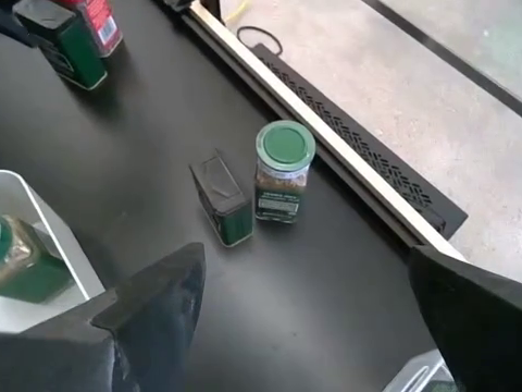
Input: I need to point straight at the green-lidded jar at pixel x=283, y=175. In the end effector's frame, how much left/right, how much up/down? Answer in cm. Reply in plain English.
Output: It's 0.5 centimetres left and 2.1 centimetres down in the gripper's frame.
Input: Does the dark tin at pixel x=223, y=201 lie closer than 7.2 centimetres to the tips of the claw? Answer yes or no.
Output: no
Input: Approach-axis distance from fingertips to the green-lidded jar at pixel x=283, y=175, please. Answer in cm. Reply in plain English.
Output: Around 15.5 centimetres forward.
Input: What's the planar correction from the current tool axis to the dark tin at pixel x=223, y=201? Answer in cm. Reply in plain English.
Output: The in-plane displacement from the gripper axis to the dark tin at pixel x=223, y=201 amounts to 5.0 centimetres left and 4.1 centimetres down.
